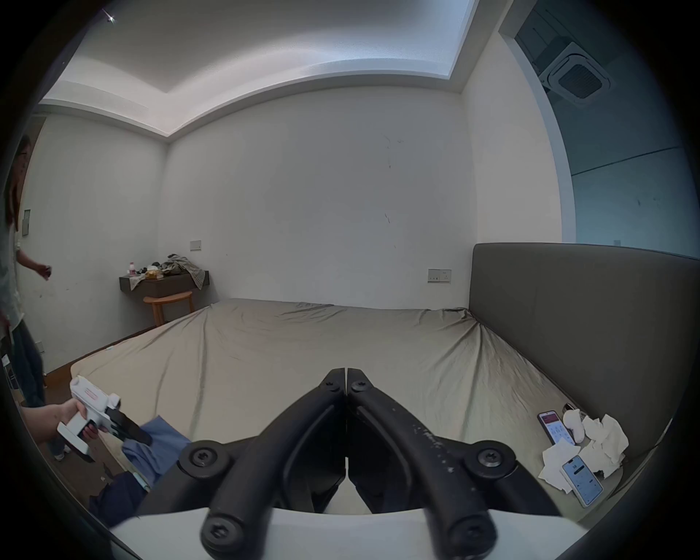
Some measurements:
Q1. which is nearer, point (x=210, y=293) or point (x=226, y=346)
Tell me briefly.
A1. It's point (x=226, y=346).

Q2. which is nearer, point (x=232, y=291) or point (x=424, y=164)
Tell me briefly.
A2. It's point (x=424, y=164).

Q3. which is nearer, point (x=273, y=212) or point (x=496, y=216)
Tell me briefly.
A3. It's point (x=496, y=216).

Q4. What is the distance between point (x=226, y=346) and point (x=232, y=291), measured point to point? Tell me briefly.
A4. 3.3 ft or so.

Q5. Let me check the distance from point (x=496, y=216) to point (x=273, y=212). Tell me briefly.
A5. roughly 5.3 ft

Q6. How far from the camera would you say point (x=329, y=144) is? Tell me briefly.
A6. It's 4.5 ft away.

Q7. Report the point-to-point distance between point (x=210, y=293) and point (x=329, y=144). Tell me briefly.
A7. They're about 5.6 ft apart.

